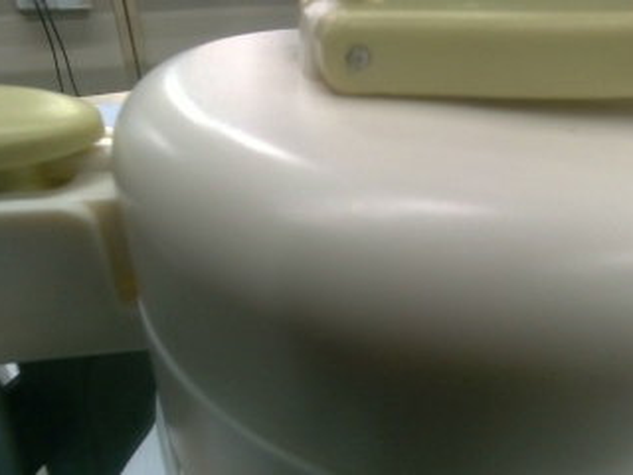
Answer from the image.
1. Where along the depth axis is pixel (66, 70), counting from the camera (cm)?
I'd say 123.1 cm.
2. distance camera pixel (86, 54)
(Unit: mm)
1251 mm, roughly.
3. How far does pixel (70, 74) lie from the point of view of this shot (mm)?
Approximately 1247 mm.
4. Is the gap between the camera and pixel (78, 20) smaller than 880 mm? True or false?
false
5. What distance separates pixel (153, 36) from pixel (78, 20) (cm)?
Roughly 20.9 cm in a straight line.
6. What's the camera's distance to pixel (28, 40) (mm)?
Pixel (28, 40) sits about 1151 mm away.
